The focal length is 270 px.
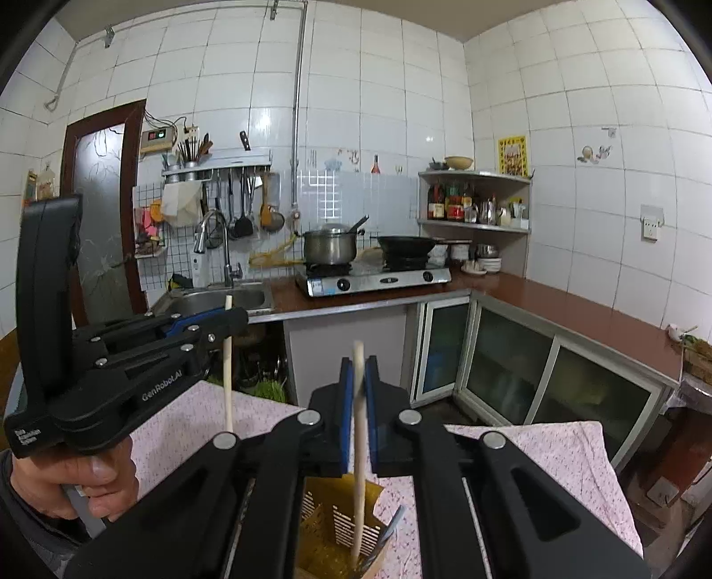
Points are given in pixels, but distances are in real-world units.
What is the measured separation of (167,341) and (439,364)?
144.1 cm

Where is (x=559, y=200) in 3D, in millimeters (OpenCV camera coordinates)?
(1202, -545, 1230)

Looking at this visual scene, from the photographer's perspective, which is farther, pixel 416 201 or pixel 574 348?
pixel 416 201

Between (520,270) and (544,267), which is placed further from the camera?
(520,270)

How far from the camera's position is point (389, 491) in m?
0.320

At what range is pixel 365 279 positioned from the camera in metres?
1.163

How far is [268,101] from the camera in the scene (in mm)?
1226

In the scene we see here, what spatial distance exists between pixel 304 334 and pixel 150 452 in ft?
2.585

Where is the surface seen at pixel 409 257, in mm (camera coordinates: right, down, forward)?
(265, -175, 1353)

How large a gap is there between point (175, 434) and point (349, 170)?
153.9 centimetres

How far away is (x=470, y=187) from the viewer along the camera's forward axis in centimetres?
166.0

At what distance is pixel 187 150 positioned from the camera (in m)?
1.061

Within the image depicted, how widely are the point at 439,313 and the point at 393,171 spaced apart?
3.128ft

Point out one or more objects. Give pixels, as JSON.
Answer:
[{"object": "yellow slotted utensil holder", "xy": [343, 530]}, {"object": "pink-clothed table", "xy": [569, 462]}]

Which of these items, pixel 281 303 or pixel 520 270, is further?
pixel 520 270

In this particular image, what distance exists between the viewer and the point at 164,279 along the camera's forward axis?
4.180ft

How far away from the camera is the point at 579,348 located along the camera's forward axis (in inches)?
29.48

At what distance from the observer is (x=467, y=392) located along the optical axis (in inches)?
56.08
